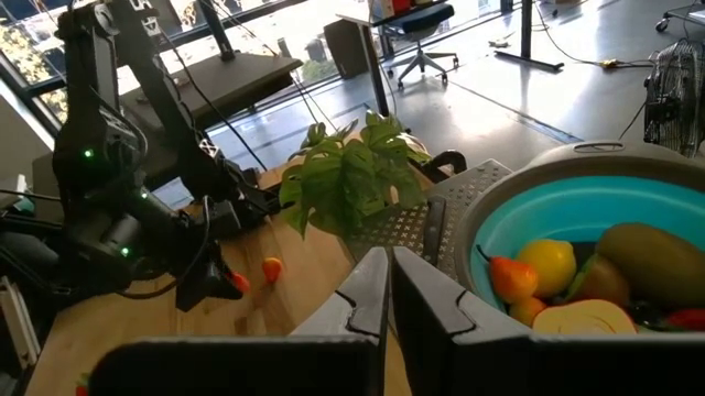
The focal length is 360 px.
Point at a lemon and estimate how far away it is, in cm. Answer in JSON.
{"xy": [548, 264], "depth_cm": 26.4}
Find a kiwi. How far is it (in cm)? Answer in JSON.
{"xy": [652, 262], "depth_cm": 23.6}
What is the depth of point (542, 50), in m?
3.007
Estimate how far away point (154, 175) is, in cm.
88.4
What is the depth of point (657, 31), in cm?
274.8
